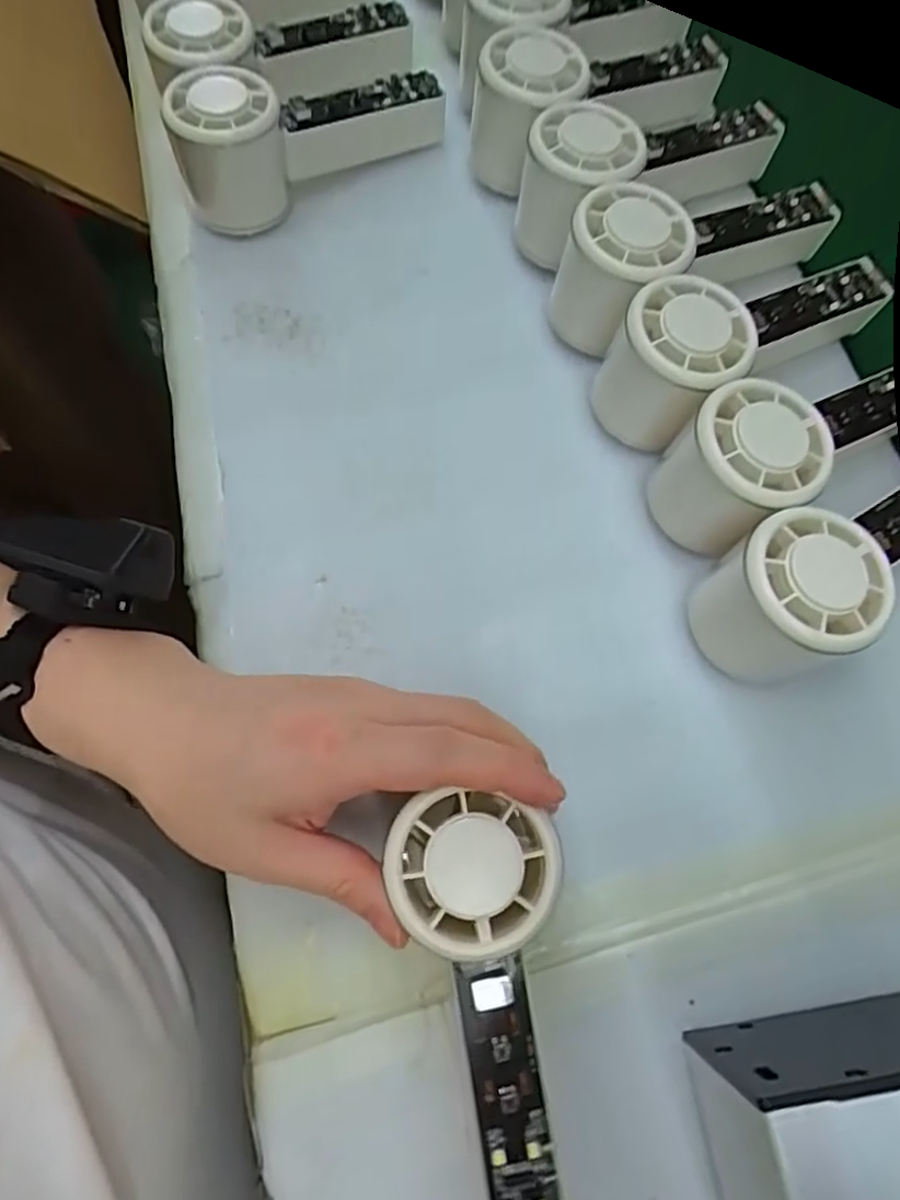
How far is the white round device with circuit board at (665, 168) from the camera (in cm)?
36.9
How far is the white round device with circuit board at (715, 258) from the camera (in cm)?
34.9
